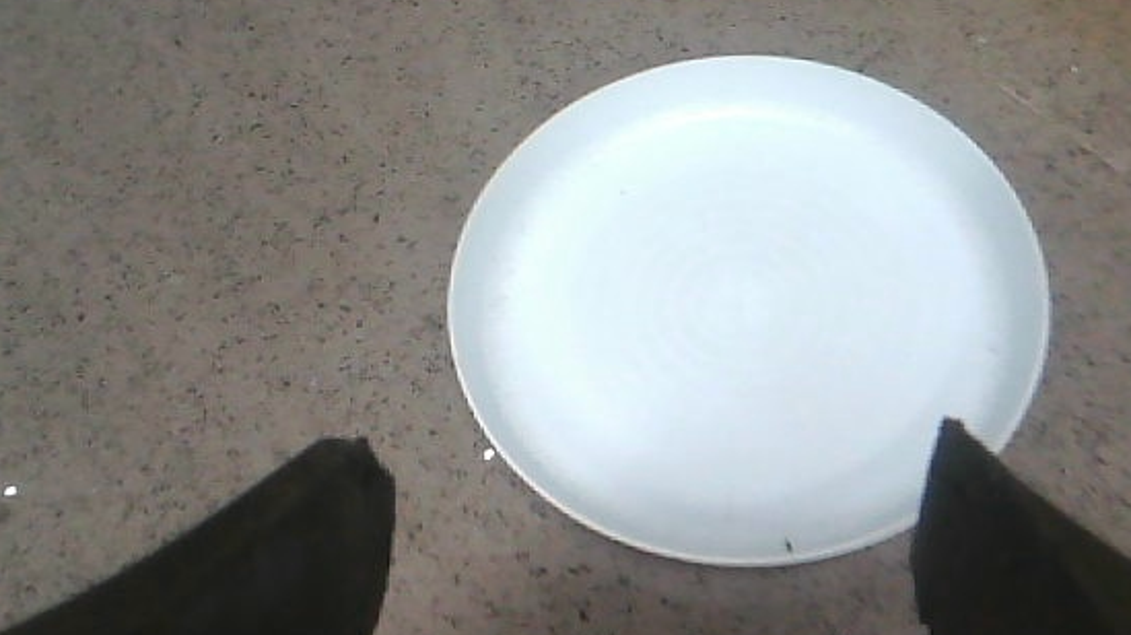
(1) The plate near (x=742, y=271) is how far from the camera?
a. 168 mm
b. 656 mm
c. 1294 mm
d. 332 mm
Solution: d.
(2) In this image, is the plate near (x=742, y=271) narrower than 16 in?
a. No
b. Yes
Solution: b.
